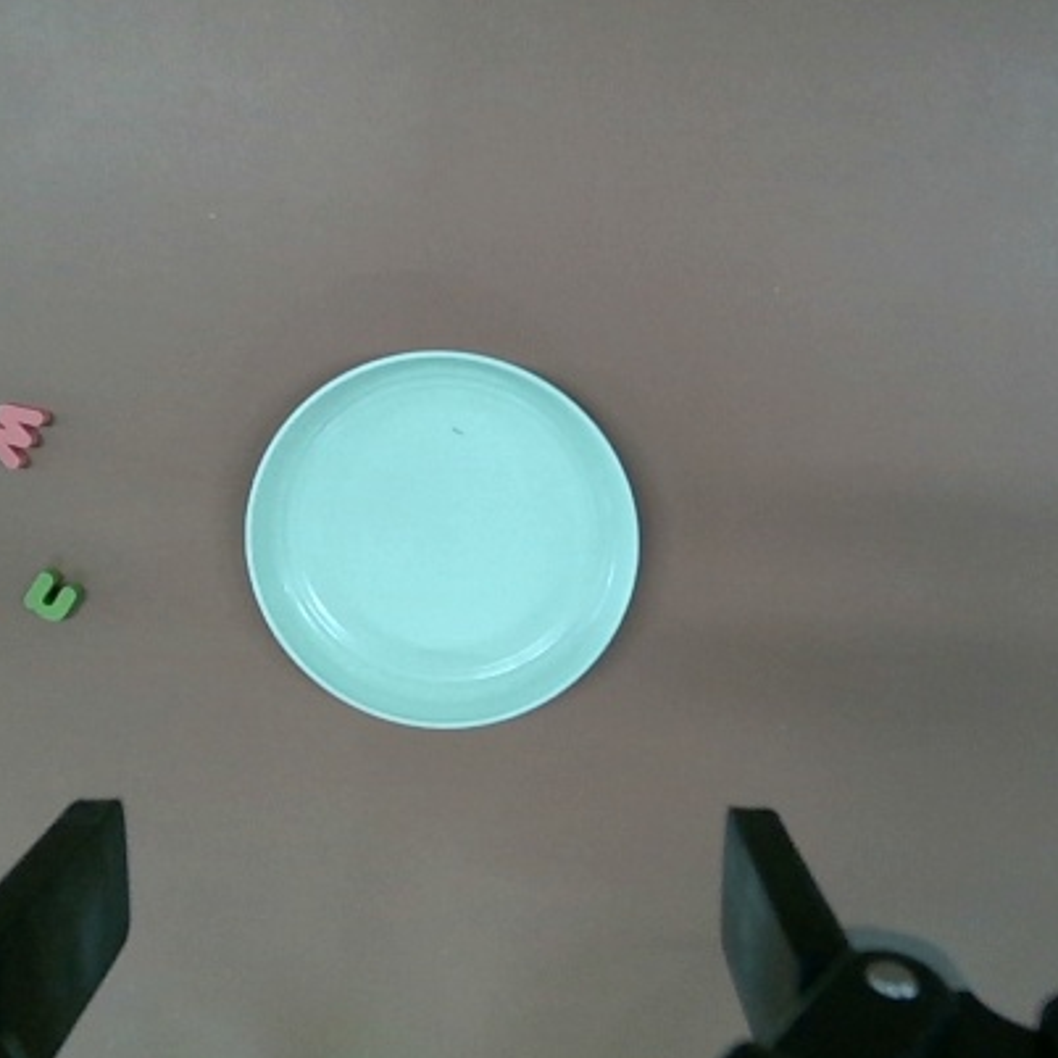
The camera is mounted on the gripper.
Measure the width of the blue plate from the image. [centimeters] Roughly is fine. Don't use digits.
twenty centimetres
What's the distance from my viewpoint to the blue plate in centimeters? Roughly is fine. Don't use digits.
fifty-three centimetres
